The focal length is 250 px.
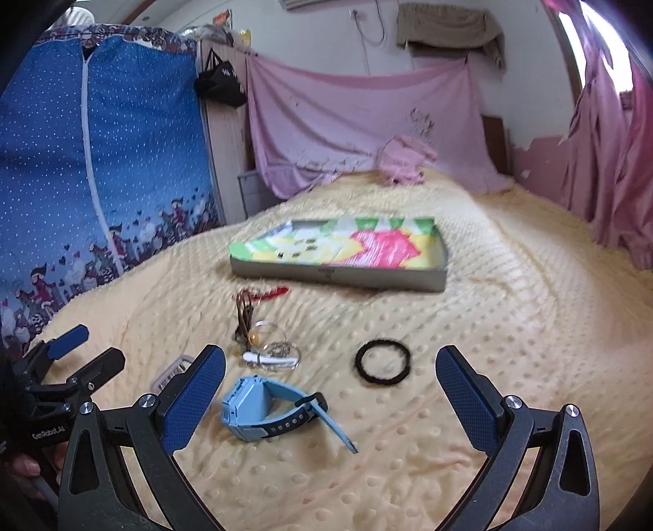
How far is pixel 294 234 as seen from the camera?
58.7cm

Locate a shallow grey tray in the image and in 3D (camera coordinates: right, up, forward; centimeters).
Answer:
[339,278], at (1.5, -0.4, 34.4)

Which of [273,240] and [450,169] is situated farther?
[450,169]

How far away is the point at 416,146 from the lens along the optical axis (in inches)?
49.68

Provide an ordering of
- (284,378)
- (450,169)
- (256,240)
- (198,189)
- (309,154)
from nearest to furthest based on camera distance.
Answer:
(284,378)
(256,240)
(198,189)
(450,169)
(309,154)

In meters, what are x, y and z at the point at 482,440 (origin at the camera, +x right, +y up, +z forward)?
(0.050, -0.053, 0.057)

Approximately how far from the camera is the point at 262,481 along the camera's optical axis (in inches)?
4.94

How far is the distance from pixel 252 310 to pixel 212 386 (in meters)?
0.230

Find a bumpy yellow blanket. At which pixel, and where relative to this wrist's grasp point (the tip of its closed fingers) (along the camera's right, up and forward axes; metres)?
(422, 436), offset (0.071, -0.087, 0.026)

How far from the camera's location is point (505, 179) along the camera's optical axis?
119.2cm

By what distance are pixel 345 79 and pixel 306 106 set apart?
1.223 feet

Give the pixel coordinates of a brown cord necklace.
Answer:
(245,315)

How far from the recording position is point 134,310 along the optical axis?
0.312 metres

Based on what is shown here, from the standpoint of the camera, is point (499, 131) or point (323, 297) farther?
point (499, 131)

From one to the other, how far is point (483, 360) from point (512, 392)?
4.6 cm

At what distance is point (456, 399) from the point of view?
0.262 ft

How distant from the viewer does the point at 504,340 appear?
0.212 meters

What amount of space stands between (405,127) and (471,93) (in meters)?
0.612

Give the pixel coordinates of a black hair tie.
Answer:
[383,362]

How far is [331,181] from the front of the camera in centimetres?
134.8

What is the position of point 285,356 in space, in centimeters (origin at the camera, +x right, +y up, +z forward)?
(-4.4, -8.4, 24.9)

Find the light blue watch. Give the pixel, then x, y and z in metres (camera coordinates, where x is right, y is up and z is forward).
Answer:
[265, 409], at (-0.052, -0.111, 0.185)
